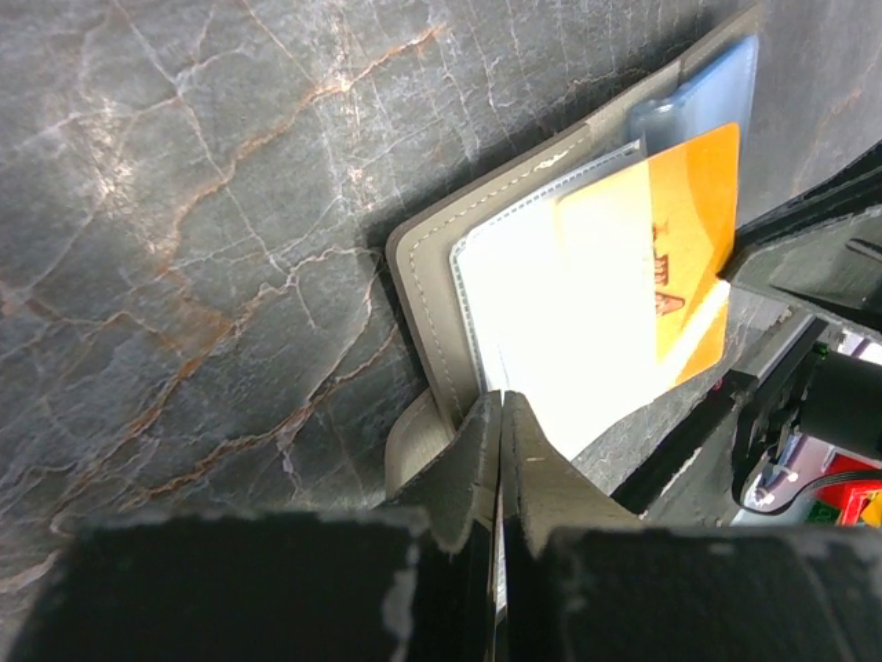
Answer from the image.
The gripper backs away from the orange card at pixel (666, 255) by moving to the left.
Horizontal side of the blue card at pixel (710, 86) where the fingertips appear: left
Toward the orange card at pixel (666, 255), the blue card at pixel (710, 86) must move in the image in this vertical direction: down.
